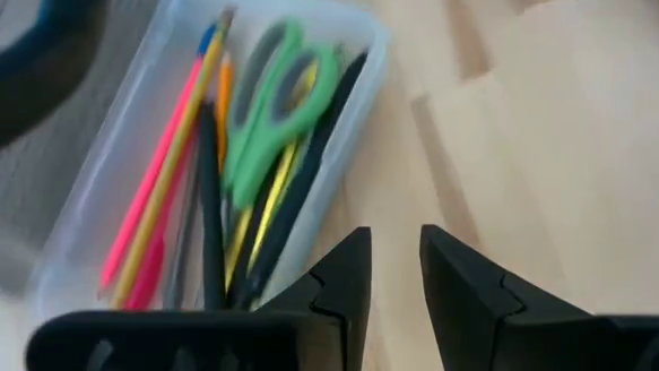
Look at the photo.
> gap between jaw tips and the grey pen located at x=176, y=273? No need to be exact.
Distance is 6 inches.
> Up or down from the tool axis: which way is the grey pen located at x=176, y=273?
You'd move down.
